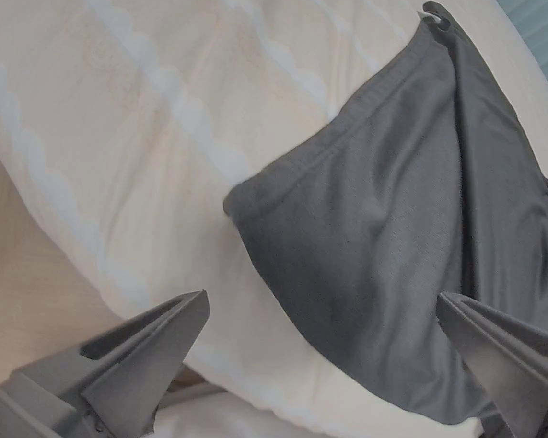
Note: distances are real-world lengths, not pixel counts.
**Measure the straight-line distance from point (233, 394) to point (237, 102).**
~151 millimetres

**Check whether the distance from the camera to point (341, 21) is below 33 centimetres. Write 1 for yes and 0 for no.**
1

